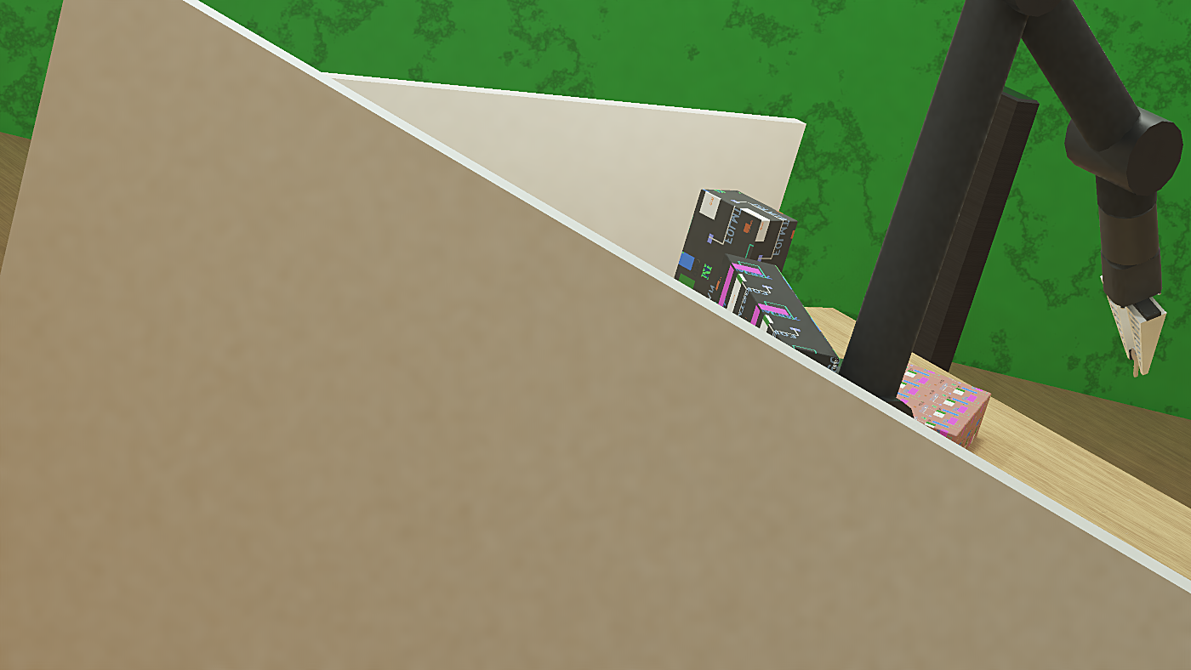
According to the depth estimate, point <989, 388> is 6.04 m from the camera.
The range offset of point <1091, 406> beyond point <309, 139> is 3.83 m.
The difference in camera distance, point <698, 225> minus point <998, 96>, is 0.61 m.
